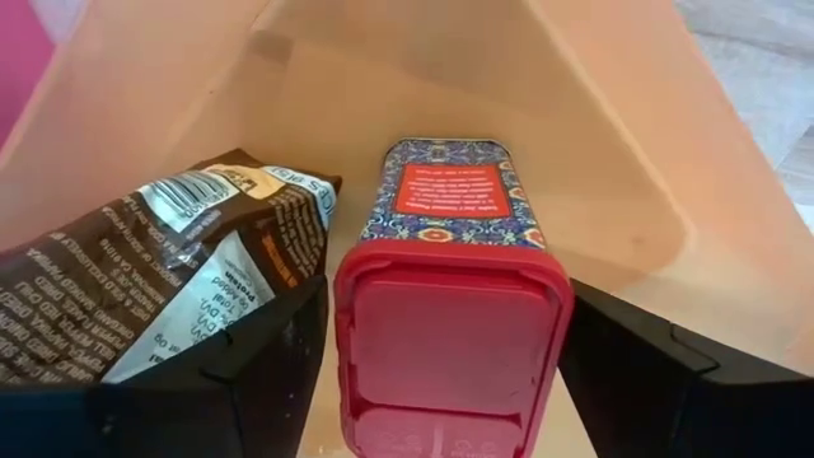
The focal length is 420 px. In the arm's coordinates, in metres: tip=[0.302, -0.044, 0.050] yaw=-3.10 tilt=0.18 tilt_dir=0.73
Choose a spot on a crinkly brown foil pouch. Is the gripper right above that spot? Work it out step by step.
Crinkly brown foil pouch: at (165, 274)
Going straight down, the gripper lands at: (448, 299)
Offset right in the picture ≈ -0.065 m
Offset up in the picture ≈ 0.014 m
Picture right, in the arm's axes = (cos(yaw), sin(yaw)) = (cos(-3.10), sin(-3.10)) = (-0.999, -0.042)
Picture up, in the arm's axes = (-sin(yaw), cos(yaw)) = (0.042, -0.999)
Move = offset right × picture right + offset up × picture up = -0.065 × (-0.999, -0.042) + 0.014 × (0.042, -0.999) = (0.066, -0.011) m
Target = tip + move = (0.302, -0.044) + (0.066, -0.011) = (0.368, -0.055) m
Length of the move = √(0.066² + (-0.011)²) = 0.067 m
Lined up (within 0.02 m)? 0.067 ≥ 0.02, so no
